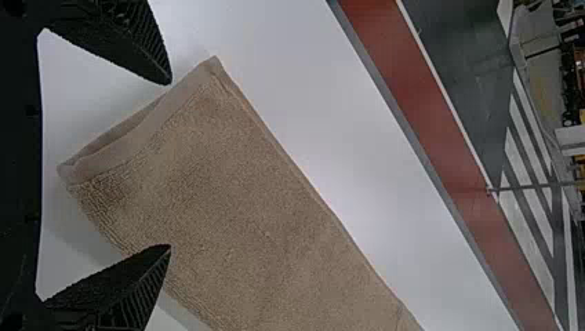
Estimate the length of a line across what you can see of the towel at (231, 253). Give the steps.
Actual size ~ 17.8 cm
Edges: (174, 297), (315, 190)
Size in the image = sqrt((315 - 174)**2 + (297 - 190)**2) = 177 px
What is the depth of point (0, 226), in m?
0.088
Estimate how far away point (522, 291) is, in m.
3.213
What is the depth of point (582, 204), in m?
5.248
